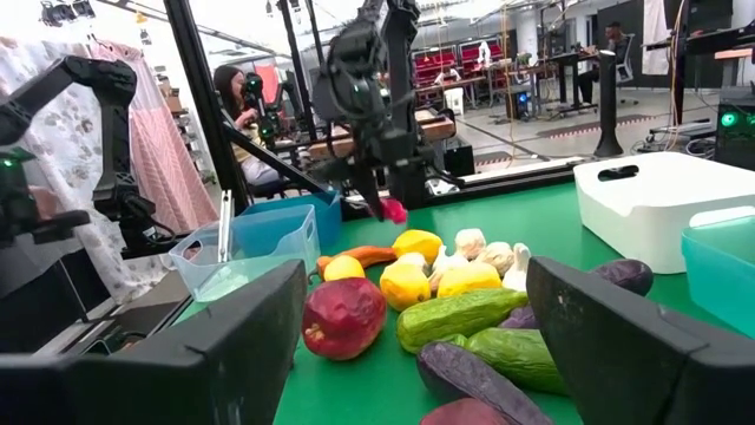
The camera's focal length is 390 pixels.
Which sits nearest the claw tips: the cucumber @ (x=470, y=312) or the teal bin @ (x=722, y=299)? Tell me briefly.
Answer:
Should be the cucumber.
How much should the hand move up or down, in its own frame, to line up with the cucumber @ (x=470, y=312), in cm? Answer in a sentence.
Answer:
The gripper should go 15.6 centimetres down.
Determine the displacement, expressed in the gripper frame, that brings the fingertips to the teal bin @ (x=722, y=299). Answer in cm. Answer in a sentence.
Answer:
It's 27.3 centimetres right, 12.6 centimetres down and 18.2 centimetres forward.
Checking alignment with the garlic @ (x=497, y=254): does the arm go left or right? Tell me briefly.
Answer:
Easy: right.
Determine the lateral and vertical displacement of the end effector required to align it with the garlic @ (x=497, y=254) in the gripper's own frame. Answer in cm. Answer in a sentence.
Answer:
The sideways and vertical offset from the gripper's axis to the garlic @ (x=497, y=254) is 13.0 centimetres right and 16.0 centimetres down.
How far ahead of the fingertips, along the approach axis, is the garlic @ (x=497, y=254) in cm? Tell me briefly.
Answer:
The garlic @ (x=497, y=254): 33.1 centimetres.
